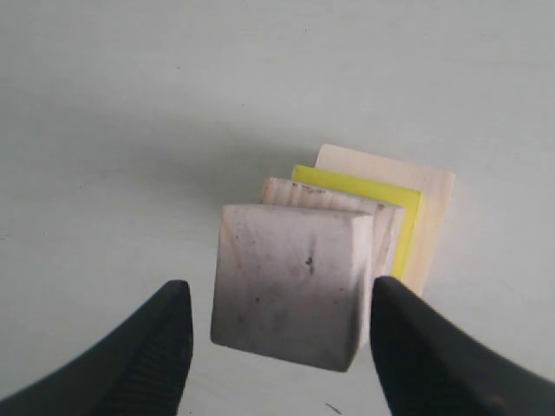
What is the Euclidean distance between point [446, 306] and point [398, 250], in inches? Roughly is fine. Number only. 6
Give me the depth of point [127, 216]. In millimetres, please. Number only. 410
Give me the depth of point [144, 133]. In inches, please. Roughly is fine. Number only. 16
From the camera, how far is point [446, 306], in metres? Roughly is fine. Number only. 0.31
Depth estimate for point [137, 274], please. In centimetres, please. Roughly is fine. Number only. 40
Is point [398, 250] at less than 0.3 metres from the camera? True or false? true
